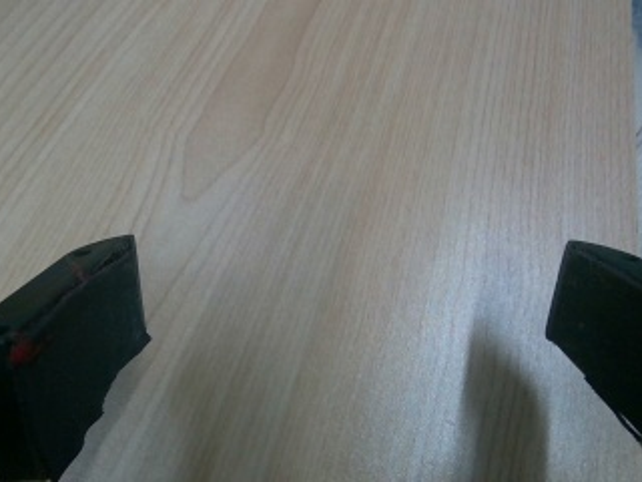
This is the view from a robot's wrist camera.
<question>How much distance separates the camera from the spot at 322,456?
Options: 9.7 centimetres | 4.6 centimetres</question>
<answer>9.7 centimetres</answer>
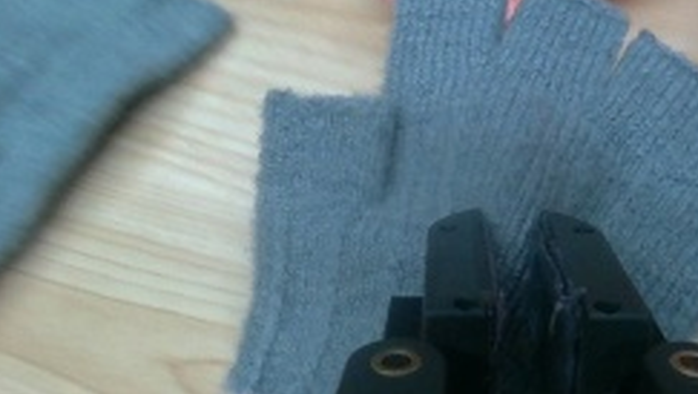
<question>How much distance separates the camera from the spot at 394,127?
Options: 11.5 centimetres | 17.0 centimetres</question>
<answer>11.5 centimetres</answer>
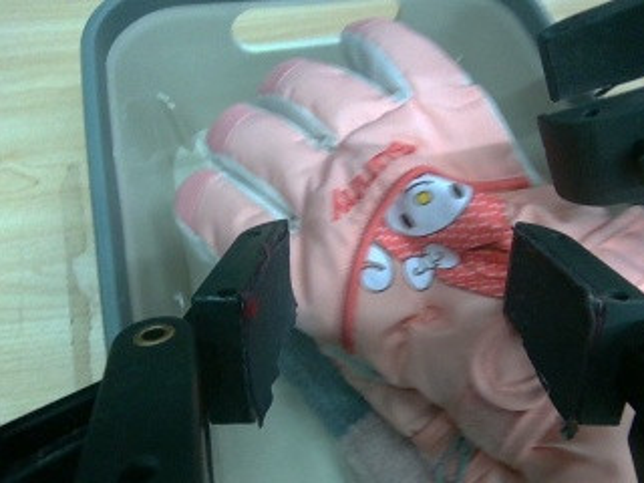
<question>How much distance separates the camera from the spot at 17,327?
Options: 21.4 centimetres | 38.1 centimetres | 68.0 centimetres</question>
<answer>21.4 centimetres</answer>
